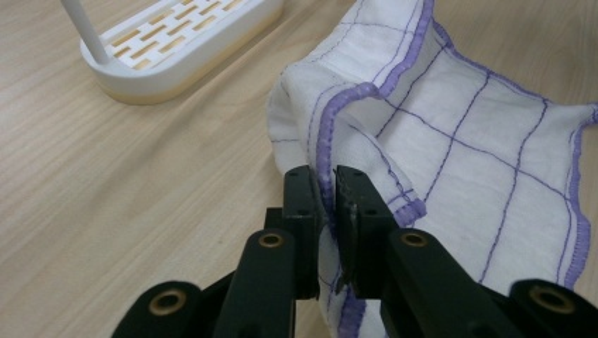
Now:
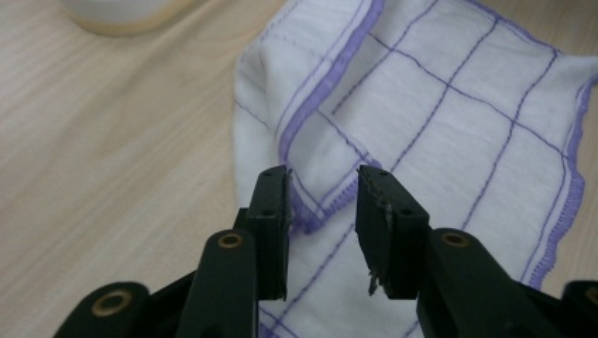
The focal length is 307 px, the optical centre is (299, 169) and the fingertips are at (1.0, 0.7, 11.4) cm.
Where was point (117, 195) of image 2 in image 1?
[144, 255]
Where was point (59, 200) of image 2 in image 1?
[91, 261]
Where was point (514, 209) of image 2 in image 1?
[528, 254]
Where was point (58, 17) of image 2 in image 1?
[92, 90]
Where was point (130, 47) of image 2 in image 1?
[155, 114]
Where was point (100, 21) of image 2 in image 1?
[130, 92]
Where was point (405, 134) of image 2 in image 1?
[419, 189]
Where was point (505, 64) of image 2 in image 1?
[502, 115]
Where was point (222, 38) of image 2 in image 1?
[238, 103]
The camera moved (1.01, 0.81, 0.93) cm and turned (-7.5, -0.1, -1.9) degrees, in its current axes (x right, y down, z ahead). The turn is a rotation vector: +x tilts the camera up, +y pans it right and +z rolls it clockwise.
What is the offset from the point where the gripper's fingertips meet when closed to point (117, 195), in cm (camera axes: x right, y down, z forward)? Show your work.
Same point in image 1: (144, 255)
Lens distortion: small
Corrected for the turn = (144, 255) rotated by (7.5, 0.1, 1.9) degrees = (147, 208)
Shift in x = 147 - 117 = 30 px
Pixels from centre = 147 - 299 = -152 px
Depth = (focal length * move right - pixels from centre * move ahead) / shift = (307 * 1.01 - (-152) * 0.93) / 30 = (310.07 - (-141.36)) / 30 = 451.43 / 30 = 15.0 cm
Right of the camera = (x - centre x) * depth / focal length = (117 - 299) * 15.0 / 307 = -8.9 cm
Down from the camera = (y - centre y) * depth / focal length = (195 - 169) * 15.0 / 307 = 1.3 cm
From the fingertips = (right, down, depth) - fingertips = (-8.9, 1.3, 15.0) - (1.0, 0.7, 11.4) = (-9.9, 0.6, 3.6) cm
Between the fingers? no
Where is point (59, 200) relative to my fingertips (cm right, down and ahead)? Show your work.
Same point in image 1: (91, 261)
Lens distortion: small
Corrected for the turn = (91, 261) rotated by (7.5, 0.1, 1.9) degrees = (95, 212)
Shift in x = 95 - 59 = 36 px
Pixels from centre = 95 - 299 = -204 px
Depth = (focal length * move right - pixels from centre * move ahead) / shift = (307 * 1.01 - (-204) * 0.93) / 36 = (310.07 - (-189.72)) / 36 = 499.79 / 36 = 13.9 cm
Right of the camera = (x - centre x) * depth / focal length = (59 - 299) * 13.9 / 307 = -10.9 cm
Down from the camera = (y - centre y) * depth / focal length = (200 - 169) * 13.9 / 307 = 1.4 cm
From the fingertips = (right, down, depth) - fingertips = (-10.9, 1.4, 13.9) - (1.0, 0.7, 11.4) = (-11.9, 0.7, 2.5) cm
Between the fingers? no
